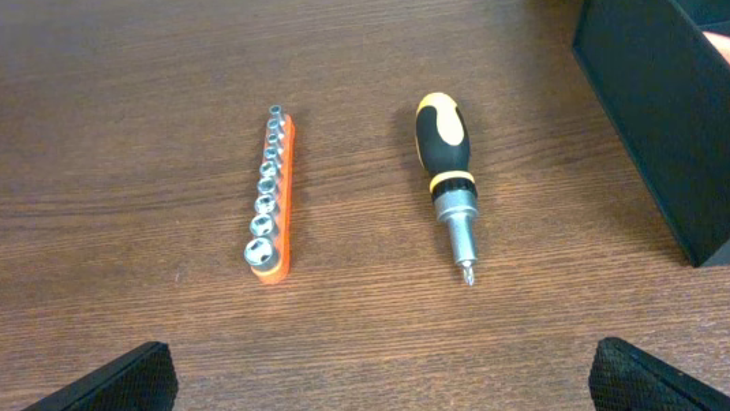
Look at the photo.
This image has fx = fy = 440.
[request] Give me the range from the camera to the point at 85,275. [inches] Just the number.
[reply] 10.5
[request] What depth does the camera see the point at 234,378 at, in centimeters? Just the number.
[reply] 21.7
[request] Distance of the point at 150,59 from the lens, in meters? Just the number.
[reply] 0.387
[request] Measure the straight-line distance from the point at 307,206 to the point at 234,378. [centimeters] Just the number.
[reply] 10.2
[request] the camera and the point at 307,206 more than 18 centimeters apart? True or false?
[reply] true
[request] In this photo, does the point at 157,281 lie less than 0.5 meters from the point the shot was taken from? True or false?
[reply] true
